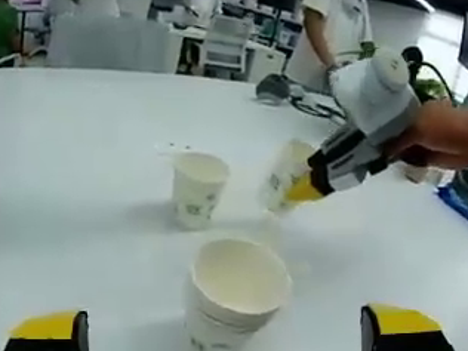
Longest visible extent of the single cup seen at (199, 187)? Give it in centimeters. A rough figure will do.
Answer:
Maybe 10 centimeters.
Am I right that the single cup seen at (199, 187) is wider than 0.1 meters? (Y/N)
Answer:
N
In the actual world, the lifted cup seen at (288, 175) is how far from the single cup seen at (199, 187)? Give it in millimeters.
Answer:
Straight line: 109 millimeters.
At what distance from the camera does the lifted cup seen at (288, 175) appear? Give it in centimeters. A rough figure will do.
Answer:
About 37 centimeters from the camera.
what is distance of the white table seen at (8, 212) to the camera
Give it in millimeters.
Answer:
Looks like 349 millimeters.
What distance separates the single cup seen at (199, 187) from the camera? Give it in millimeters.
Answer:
Depth: 382 millimeters.
